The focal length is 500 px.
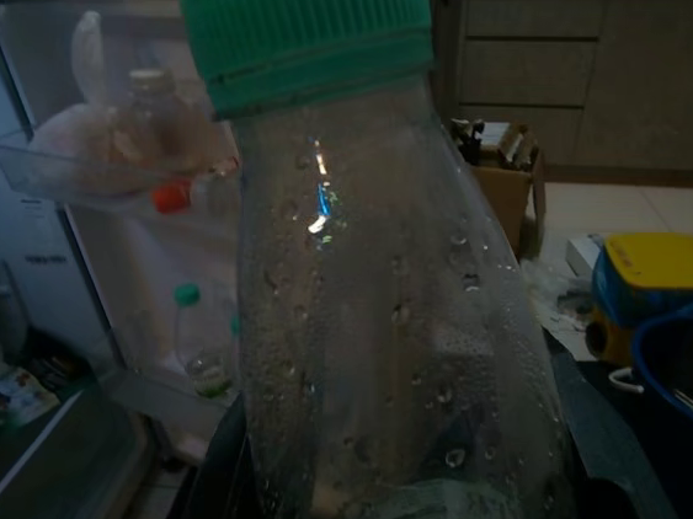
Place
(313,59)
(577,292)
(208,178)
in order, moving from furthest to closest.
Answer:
(577,292), (208,178), (313,59)

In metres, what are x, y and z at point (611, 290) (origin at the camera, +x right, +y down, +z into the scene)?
(0.589, 0.070, 1.089)

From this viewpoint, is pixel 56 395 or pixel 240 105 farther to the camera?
pixel 56 395

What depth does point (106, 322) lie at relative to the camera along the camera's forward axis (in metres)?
0.747

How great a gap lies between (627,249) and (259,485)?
47.92 inches

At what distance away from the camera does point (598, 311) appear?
3.850ft

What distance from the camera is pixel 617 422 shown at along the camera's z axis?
0.075m

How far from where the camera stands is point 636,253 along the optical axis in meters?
1.085

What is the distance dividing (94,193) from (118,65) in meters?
0.122

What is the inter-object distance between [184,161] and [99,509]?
644 mm

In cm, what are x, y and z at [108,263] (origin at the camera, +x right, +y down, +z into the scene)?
(-30.8, 0.5, 65.7)

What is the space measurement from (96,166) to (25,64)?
166mm

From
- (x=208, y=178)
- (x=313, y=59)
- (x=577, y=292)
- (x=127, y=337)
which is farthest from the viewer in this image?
(x=577, y=292)

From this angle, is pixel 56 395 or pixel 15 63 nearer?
pixel 15 63

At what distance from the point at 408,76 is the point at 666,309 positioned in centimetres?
114.4

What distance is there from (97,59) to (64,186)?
0.127m

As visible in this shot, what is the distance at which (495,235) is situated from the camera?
76 mm

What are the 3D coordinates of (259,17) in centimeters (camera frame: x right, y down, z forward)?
(-1.1, -3.0, 6.2)

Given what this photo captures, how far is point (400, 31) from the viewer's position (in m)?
0.062

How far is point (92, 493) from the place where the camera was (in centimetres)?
82.1

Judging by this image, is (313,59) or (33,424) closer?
(313,59)

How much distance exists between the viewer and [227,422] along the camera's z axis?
8.6 cm

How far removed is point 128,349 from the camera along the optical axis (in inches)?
28.84
